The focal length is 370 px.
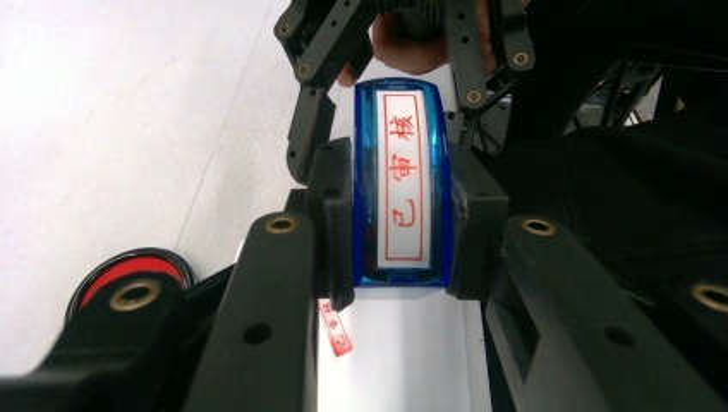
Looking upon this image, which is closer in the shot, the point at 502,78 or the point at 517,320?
the point at 517,320

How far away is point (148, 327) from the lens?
0.179 feet

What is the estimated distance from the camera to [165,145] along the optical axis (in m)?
0.291

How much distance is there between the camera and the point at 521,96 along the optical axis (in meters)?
0.387

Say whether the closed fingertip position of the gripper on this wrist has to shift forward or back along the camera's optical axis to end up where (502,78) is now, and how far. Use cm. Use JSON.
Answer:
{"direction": "forward", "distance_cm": 6.0}

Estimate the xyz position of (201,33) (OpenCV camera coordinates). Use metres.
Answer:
(-0.165, -0.175, 0.376)

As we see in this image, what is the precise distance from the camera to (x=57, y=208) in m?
0.253

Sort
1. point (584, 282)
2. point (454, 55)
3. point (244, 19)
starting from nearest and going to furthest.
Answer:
point (584, 282)
point (454, 55)
point (244, 19)

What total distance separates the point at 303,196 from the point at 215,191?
0.195 m

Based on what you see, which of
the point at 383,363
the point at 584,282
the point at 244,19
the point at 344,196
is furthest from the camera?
the point at 244,19

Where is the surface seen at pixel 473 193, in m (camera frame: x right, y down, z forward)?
(0.026, -0.003, 0.087)

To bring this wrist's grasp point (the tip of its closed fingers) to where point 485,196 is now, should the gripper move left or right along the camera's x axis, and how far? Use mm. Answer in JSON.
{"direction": "right", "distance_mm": 23}

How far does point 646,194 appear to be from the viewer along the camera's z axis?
0.882 feet

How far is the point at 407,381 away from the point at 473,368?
0.129 feet

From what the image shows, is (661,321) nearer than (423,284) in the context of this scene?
Yes

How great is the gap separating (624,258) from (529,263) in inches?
9.54

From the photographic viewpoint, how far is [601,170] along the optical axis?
0.961ft

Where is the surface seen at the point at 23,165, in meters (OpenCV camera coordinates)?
(-0.249, -0.030, 0.270)

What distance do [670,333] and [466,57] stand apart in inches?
4.92

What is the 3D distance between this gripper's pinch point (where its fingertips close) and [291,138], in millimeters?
79

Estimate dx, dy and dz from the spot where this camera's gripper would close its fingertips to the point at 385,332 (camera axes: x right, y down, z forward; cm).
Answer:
(0.8, 8.0, 11.4)

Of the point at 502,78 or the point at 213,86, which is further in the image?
the point at 213,86

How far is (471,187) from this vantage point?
9.0 centimetres

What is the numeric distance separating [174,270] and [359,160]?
17.2 centimetres

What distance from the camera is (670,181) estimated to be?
26.1cm

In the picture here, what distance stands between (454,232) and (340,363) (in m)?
0.147

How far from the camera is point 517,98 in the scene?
393 millimetres
